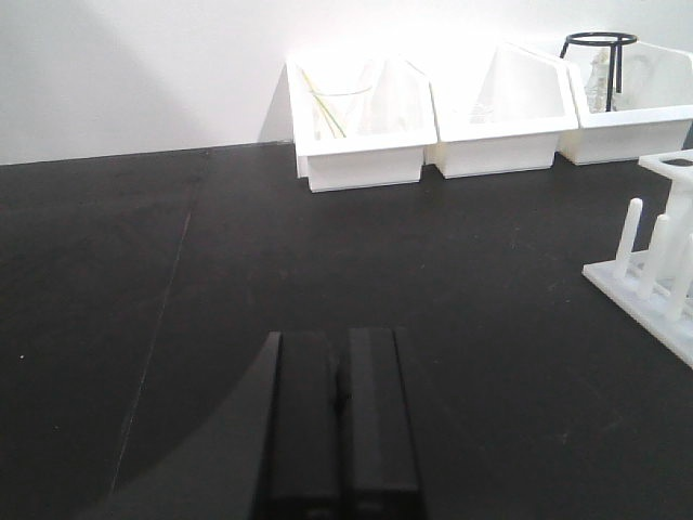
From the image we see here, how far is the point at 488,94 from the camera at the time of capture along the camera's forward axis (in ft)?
2.575

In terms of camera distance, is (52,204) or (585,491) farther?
(52,204)

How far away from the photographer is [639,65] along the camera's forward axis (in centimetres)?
70.4

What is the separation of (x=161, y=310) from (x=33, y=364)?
0.096 m

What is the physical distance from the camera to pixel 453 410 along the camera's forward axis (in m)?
0.325

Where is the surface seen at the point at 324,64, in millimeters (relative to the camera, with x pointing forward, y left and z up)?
(755, 13, 244)

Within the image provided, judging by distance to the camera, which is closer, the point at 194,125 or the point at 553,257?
the point at 553,257

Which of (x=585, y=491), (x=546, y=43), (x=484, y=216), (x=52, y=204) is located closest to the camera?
(x=585, y=491)

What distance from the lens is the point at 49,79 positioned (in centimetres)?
73.1

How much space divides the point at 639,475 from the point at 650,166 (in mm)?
222

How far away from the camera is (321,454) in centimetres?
8.1

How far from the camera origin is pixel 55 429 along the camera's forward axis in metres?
0.332

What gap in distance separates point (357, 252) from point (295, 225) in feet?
0.294

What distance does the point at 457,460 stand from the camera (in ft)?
0.245

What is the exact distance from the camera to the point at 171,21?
71.4 cm

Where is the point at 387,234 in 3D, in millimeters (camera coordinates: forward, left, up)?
(525, -52, 3)

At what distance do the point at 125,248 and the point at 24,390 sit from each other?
194mm

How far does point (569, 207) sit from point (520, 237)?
89 mm

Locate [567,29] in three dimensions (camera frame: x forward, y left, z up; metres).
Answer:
(0.780, -0.339, 0.301)

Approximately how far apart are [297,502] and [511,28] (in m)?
0.815

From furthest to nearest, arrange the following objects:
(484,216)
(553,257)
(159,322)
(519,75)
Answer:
(519,75) → (484,216) → (553,257) → (159,322)

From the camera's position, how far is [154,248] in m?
0.531
